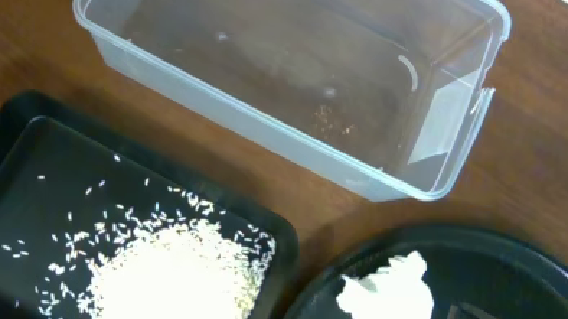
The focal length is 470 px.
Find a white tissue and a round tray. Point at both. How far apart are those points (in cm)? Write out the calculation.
White tissue: pixel (387, 300), depth ~ 37.9 cm
Round tray: pixel (489, 272), depth ~ 43.2 cm
Gap in the image plane ~ 11.5 cm
Depth gap = 43.2 - 37.9 = 5.3 cm
Straight-line distance = sqrt(gap in the image plane**2 + depth gap**2) = sqrt(11.5**2 + 5.3**2) = 12.7 cm
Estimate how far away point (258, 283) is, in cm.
40.8
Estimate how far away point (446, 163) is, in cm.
35.5
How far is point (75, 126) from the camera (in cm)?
41.7
